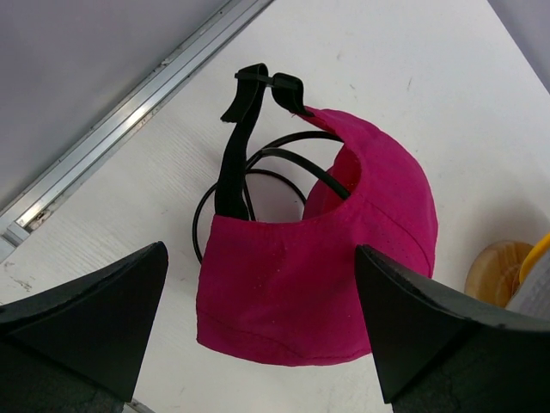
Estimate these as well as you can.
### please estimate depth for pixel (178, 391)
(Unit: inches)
approx. 14.7 in

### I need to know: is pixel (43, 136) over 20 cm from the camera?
yes

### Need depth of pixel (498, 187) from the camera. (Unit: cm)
approx. 50.2 cm

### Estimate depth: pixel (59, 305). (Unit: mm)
approx. 79 mm

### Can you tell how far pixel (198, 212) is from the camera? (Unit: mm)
approx. 373 mm

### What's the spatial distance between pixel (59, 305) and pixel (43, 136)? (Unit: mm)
approx. 292 mm

